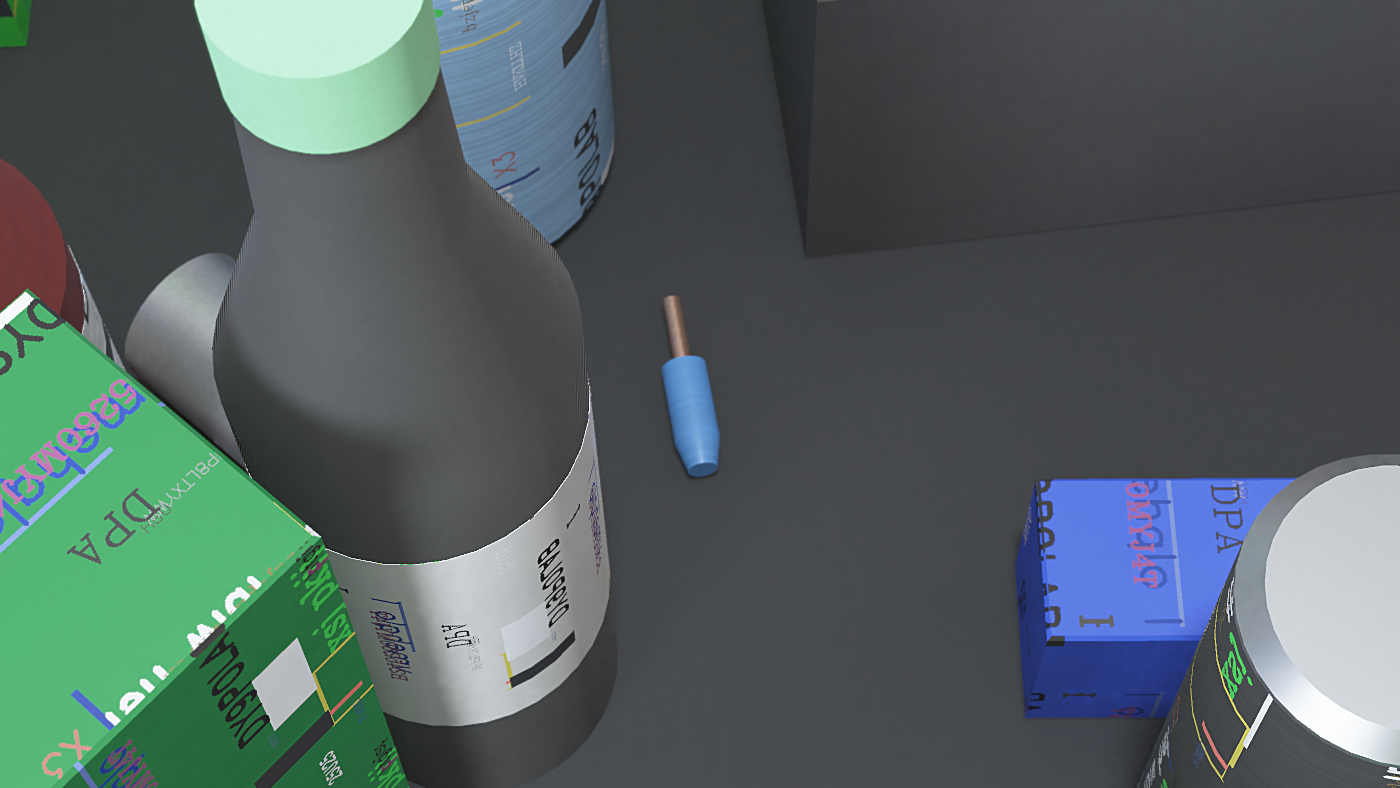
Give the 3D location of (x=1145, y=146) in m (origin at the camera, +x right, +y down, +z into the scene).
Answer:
(0.098, -0.054, 0.544)

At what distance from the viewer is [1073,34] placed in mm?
504

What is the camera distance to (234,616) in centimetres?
35.5

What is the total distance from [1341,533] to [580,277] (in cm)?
22.6

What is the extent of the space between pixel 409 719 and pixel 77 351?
0.126 meters

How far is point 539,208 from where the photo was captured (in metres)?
0.549

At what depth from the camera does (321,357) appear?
1.209ft

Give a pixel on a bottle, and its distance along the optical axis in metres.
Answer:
(414, 389), 0.372 metres

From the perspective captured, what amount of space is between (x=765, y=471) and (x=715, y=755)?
66 mm

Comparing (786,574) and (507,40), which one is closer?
(507,40)

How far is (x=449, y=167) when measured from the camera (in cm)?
34.9

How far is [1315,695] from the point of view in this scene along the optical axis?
0.375 metres

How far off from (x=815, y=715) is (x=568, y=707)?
5.6 centimetres

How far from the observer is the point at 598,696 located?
0.505 meters

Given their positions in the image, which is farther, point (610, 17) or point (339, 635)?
point (610, 17)

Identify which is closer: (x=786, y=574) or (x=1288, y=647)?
(x=1288, y=647)

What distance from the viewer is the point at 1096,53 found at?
20.10 inches

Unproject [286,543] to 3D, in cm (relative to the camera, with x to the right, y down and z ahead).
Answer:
(-6.0, 2.2, 36.0)
